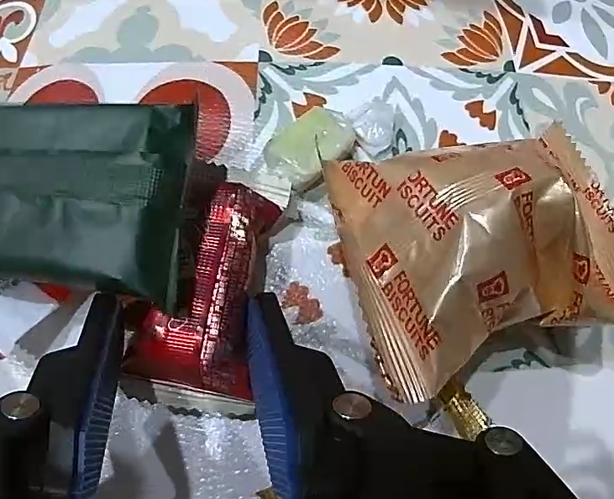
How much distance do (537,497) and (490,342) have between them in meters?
0.071

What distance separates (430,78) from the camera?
16.4 centimetres

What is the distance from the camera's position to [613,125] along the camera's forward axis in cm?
16.1

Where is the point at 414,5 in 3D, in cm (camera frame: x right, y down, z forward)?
(4.4, -8.8, 17.6)

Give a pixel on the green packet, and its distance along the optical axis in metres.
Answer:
[50, 202], 0.112 metres

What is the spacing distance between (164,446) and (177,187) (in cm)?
6.6

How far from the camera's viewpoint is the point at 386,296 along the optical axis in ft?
0.356

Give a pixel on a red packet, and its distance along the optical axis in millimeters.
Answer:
(214, 305), 114 millimeters

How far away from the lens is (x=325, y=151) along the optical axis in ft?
0.469

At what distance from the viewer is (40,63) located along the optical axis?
0.538 ft

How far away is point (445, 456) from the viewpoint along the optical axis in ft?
0.255

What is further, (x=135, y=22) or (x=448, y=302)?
(x=135, y=22)

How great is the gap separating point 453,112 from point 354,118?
3.4cm

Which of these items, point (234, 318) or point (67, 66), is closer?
point (234, 318)

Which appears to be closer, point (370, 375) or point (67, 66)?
point (370, 375)

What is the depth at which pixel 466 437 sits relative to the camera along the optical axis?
0.119 m

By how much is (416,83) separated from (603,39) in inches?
3.68

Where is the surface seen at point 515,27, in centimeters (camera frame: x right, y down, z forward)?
(8.3, -7.9, 17.3)

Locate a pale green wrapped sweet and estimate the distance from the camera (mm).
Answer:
[302, 144], 145 mm

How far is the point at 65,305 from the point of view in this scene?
0.439ft
